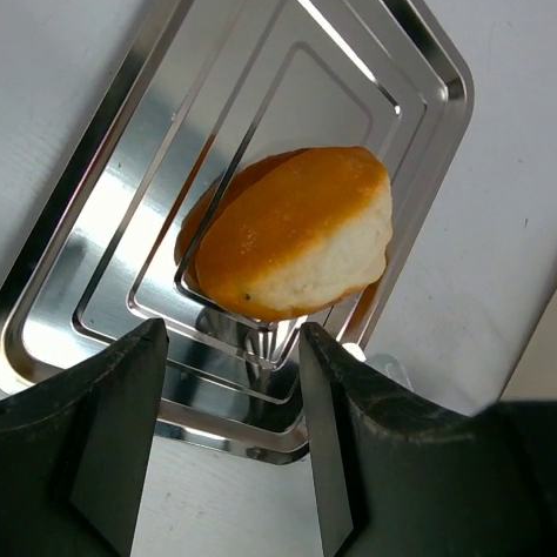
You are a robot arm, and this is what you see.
[INFO] the tray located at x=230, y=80 distance to camera: 27.8 cm
[INFO] left/right shift for the tray: Left 0.6 cm
